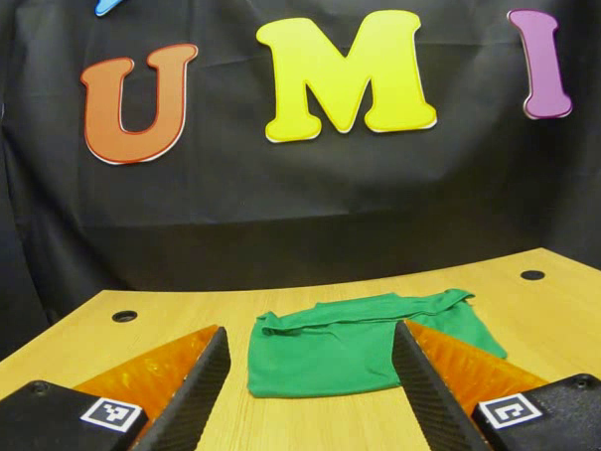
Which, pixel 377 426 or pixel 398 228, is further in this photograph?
pixel 398 228

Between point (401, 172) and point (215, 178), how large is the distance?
36.7cm

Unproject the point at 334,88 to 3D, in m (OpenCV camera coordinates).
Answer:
(0.064, -0.297, 0.558)

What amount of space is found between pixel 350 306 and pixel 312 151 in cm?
33.5

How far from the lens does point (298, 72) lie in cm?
55.0

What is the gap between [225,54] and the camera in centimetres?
54.6

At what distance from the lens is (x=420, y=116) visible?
56.7 cm

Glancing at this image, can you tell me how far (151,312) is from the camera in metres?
0.597

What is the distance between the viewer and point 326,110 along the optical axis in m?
0.567

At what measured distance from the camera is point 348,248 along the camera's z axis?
0.634m

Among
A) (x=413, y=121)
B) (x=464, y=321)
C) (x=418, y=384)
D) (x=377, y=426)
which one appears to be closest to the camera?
(x=418, y=384)

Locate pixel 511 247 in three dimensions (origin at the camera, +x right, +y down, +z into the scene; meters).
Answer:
(0.491, 0.072, 0.630)

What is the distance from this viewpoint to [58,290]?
2.022 feet

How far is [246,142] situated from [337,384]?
49.2cm

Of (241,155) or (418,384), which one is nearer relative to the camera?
(418,384)

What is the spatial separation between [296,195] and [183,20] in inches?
20.20

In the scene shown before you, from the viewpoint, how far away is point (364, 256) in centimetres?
63.9

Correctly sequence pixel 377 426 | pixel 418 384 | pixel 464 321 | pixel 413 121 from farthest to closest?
1. pixel 413 121
2. pixel 464 321
3. pixel 377 426
4. pixel 418 384

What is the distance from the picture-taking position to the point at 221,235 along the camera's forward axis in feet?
2.031

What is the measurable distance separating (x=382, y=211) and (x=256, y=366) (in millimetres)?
402

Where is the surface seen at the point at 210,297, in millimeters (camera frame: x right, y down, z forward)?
(-196, 180, 658)

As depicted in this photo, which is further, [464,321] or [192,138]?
[192,138]

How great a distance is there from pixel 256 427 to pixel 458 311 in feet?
1.236
